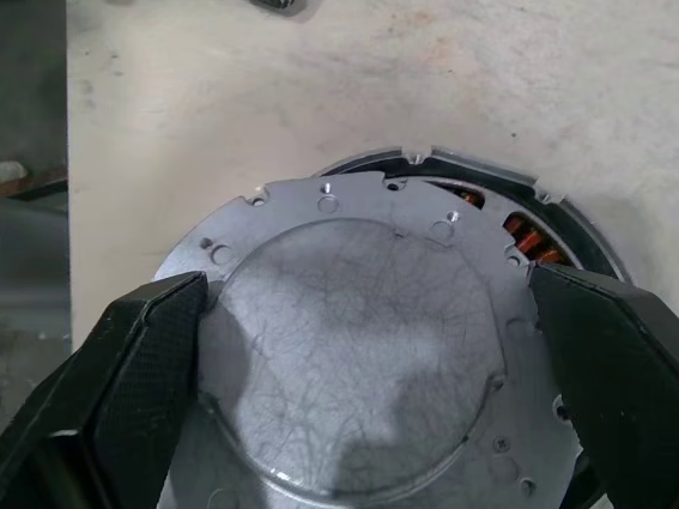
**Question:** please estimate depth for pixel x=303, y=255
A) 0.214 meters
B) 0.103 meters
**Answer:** B)

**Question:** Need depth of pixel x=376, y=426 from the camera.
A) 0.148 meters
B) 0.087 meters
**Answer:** B)

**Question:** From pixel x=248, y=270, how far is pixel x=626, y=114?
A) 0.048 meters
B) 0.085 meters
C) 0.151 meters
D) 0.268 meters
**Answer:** C)

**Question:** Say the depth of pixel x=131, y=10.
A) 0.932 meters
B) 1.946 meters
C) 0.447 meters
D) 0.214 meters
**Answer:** D)

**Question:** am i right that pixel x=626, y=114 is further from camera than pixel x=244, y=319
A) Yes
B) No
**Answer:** A)

